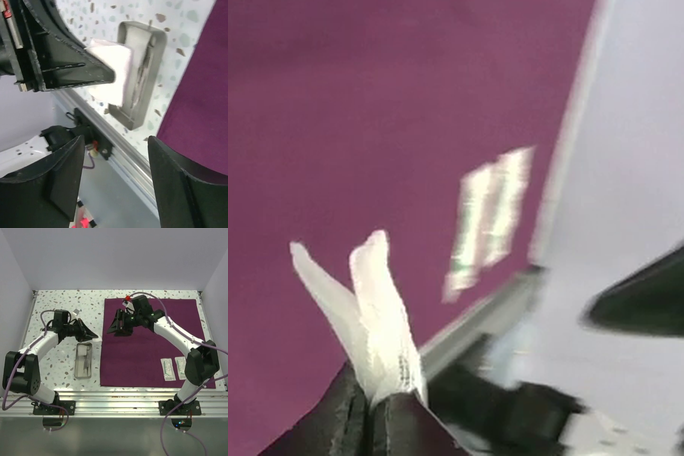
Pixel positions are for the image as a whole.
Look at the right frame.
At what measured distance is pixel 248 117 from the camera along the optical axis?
0.855 feet

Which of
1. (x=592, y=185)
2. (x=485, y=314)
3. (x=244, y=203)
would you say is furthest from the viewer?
(x=592, y=185)

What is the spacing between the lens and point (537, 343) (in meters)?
0.92

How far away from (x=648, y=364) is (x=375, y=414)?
2.677 feet

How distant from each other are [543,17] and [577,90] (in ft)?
0.62

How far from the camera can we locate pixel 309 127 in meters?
0.30

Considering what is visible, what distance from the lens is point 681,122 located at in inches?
29.39

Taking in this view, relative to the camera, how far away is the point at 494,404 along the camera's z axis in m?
0.61

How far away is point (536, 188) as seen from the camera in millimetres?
705

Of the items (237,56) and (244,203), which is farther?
(244,203)

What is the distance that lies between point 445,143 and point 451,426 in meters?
0.32

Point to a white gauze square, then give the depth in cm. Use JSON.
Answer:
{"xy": [374, 307], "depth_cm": 12.6}

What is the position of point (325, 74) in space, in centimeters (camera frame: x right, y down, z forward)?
(-6.6, -7.7, 30.0)

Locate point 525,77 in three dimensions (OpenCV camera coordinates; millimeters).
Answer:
(63, -137, 555)

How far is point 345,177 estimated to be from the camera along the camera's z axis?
1.130 feet

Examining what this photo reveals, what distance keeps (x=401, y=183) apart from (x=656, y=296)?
0.743 ft

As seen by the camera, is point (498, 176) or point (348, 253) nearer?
point (348, 253)

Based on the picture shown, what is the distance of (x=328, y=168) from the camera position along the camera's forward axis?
12.89 inches
